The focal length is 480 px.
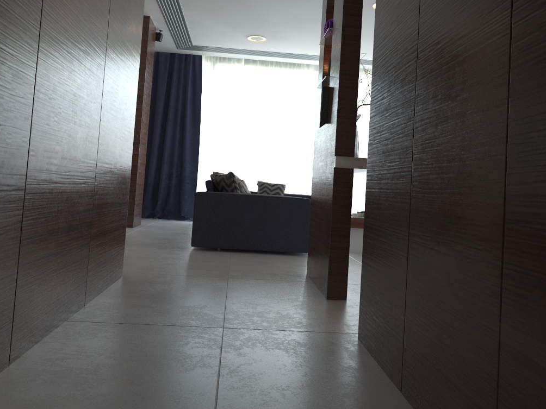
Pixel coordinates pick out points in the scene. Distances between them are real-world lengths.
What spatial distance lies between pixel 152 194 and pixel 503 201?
267 inches

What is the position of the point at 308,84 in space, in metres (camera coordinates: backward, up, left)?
(-7.47, 1.90, -0.56)

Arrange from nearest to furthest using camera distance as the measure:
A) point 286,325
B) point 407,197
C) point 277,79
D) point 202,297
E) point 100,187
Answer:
point 407,197 < point 286,325 < point 100,187 < point 202,297 < point 277,79

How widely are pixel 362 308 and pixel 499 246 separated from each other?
100 centimetres

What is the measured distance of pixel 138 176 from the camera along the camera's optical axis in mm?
5742

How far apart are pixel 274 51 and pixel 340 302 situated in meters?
5.04

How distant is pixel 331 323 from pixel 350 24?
5.12 feet

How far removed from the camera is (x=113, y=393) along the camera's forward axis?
4.31ft

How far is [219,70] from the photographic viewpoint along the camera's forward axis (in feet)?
24.3

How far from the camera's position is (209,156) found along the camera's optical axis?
7372mm

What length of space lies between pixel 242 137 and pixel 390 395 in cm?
627

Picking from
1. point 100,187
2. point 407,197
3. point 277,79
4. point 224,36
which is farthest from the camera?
point 277,79

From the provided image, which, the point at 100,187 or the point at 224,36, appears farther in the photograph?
the point at 224,36

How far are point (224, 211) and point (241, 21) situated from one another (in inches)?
106

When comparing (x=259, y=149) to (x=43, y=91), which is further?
(x=259, y=149)

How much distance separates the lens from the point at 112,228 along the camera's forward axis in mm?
2513

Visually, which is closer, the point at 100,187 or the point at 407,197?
the point at 407,197

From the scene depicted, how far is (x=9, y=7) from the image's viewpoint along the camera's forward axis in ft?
3.99

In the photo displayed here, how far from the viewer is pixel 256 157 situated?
749 cm

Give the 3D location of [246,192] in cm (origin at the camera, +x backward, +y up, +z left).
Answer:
(-451, 12, 25)

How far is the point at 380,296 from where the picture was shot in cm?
167

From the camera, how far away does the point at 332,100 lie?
2722mm

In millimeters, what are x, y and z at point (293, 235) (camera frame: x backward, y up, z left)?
(-4176, -263, -180)
